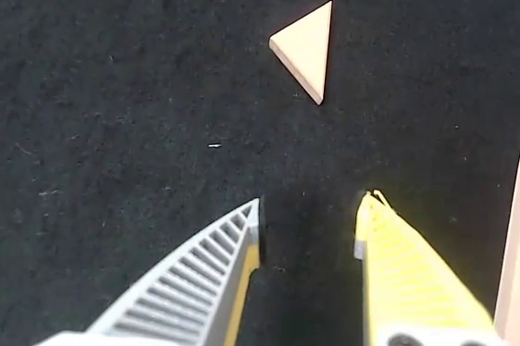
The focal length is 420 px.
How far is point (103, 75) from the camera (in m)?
0.17
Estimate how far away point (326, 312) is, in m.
0.16
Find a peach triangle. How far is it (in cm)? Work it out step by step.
Position in the image: (304, 50)
Endpoints: (270, 48), (327, 53)
Size in pixels = sqrt((327 - 270)^2 + (53 - 48)^2) = 57 px
Real size ≈ 2.5 cm
Depth = focal length * real size / size in pixels = 420 * 2.5 / 57 = 18.4 cm
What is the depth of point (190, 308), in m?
0.09
